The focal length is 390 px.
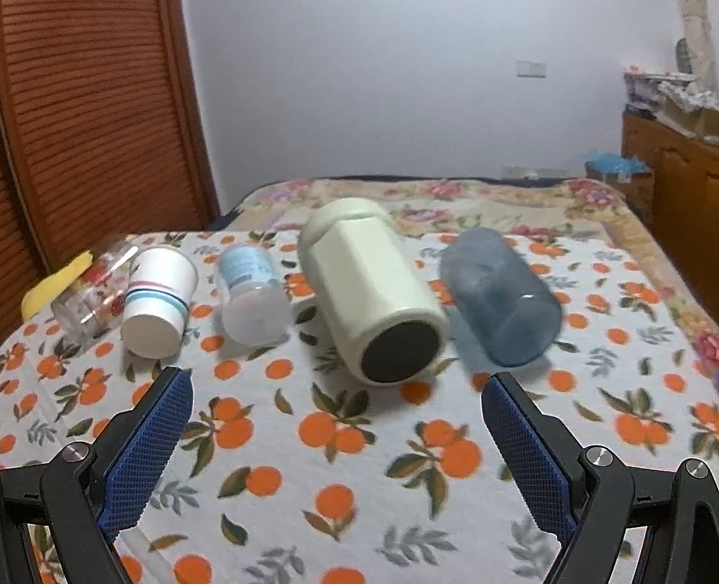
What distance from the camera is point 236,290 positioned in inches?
11.01

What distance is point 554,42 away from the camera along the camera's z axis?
1.591 m

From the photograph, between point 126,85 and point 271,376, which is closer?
point 271,376

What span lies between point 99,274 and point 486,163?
2129 mm

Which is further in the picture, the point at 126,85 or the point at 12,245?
the point at 126,85

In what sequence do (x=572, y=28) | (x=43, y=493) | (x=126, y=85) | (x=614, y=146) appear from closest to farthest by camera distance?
(x=43, y=493), (x=126, y=85), (x=572, y=28), (x=614, y=146)

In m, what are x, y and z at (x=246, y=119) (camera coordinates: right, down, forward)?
(-0.676, -1.034, 2.118)

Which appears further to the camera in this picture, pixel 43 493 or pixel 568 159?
pixel 568 159

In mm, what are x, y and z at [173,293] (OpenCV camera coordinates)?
(-152, 3, 294)

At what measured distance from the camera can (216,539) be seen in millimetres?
167

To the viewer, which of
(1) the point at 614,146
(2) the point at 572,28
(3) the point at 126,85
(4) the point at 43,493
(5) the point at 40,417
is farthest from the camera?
(1) the point at 614,146

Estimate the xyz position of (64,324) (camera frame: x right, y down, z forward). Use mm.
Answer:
(-279, 37, 293)

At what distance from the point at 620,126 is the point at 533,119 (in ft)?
1.891

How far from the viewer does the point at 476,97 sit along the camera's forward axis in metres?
1.862

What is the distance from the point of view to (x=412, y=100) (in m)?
1.926

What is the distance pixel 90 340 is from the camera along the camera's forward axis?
308 mm

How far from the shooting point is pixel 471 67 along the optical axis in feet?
5.803

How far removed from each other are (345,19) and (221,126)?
1007 millimetres

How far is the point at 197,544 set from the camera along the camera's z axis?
16.4 cm

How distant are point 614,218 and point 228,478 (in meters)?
1.222

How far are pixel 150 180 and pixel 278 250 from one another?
865mm

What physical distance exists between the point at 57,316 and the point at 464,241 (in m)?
0.373

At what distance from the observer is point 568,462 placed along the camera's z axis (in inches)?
2.85
